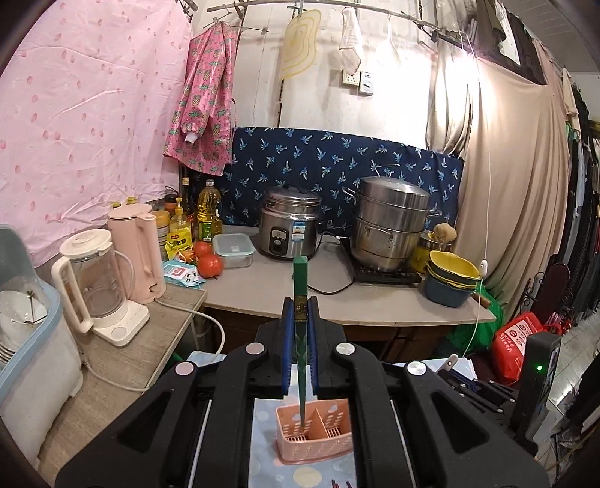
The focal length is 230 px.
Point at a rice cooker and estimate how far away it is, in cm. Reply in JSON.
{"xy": [290, 229], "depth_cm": 83.7}
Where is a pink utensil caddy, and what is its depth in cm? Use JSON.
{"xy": [315, 431], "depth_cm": 27.7}
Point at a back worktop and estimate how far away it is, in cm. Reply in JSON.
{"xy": [374, 300], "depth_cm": 72.2}
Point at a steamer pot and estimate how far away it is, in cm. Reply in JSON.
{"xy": [389, 233], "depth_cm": 73.7}
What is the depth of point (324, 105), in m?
1.013
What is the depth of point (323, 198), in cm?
110.3
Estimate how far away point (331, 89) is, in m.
0.978
